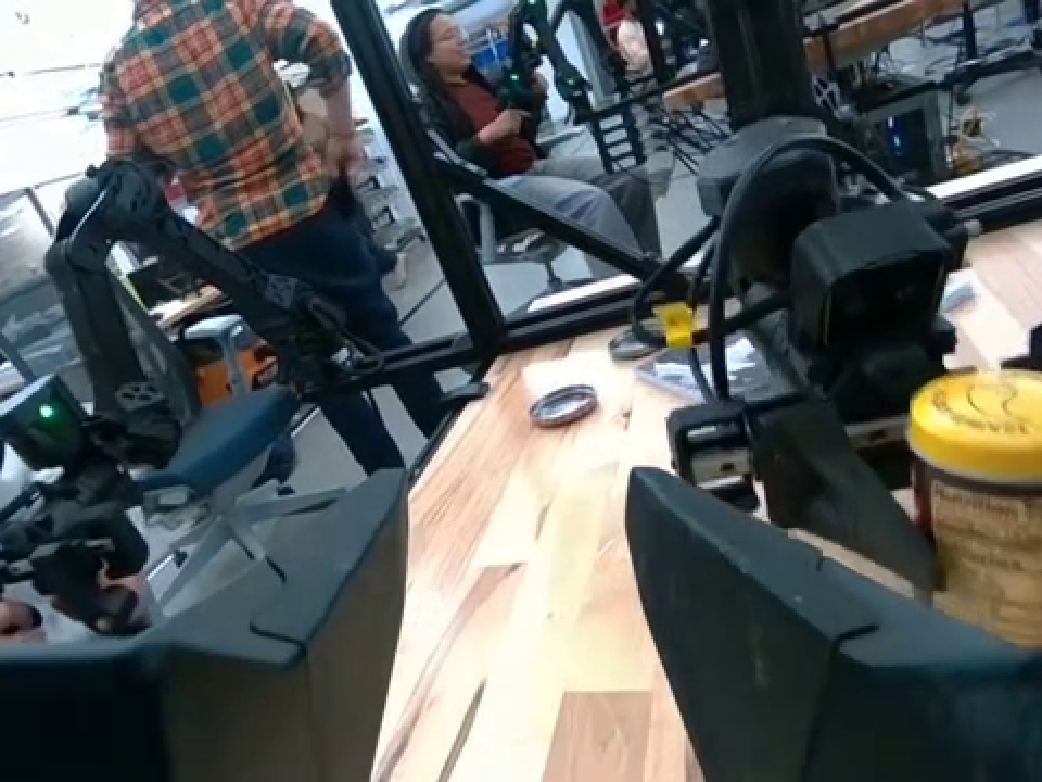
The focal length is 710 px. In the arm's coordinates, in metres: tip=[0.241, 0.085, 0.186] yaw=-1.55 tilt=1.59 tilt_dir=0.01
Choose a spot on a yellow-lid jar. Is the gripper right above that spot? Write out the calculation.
Yellow-lid jar: at (1008, 505)
Spot straight below the gripper: below the image
Offset right in the image ≈ 0.122 m
Offset up in the image ≈ 0.081 m
Image right, in the arm's axes = (cos(yaw), sin(yaw)) = (cos(-1.55), sin(-1.55)) = (0.021, -1.000)
Image up, in the arm's axes = (-sin(yaw), cos(yaw)) = (1.000, 0.021)
Move = offset right · image right + offset up · image up = 0.122 · (0.021, -1.000) + 0.081 · (1.000, 0.021) = (0.084, -0.120) m
New position = tip + move = (0.241, 0.085) + (0.084, -0.120) = (0.325, -0.035) m
Length of the move = √(0.084² + (-0.120)²) = 0.146 m
Lined up (within 0.02 m)? 0.146 ≥ 0.02, so no
